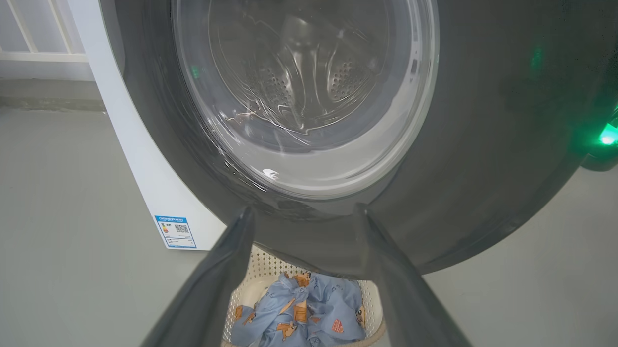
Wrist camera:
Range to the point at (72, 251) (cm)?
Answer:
55.2 centimeters.
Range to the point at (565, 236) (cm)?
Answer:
71.9 centimeters.
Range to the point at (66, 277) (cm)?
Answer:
50.4 centimeters.
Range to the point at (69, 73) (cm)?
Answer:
107.7 centimeters.
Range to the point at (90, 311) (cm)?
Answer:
46.0 centimeters.
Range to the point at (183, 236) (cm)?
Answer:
53.5 centimeters.
